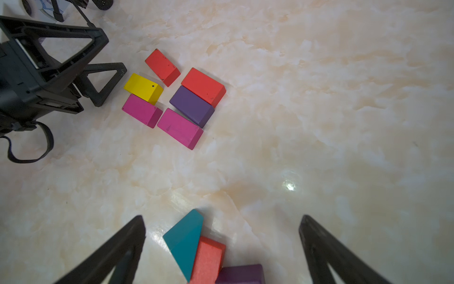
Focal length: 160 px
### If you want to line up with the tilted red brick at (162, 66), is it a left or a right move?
left

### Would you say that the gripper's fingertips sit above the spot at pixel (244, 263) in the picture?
yes

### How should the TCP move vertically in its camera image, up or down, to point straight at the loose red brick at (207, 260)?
down

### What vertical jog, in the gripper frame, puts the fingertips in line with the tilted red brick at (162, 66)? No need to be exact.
up 7 centimetres

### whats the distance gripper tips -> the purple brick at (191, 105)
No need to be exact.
15 centimetres

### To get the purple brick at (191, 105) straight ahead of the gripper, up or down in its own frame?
up

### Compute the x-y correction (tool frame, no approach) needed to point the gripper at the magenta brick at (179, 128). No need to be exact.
left 6 centimetres and up 0 centimetres

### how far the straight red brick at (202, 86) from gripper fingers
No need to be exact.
17 centimetres

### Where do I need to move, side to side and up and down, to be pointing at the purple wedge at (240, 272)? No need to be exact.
right 2 centimetres and down 9 centimetres

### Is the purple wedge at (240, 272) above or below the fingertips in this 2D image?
below

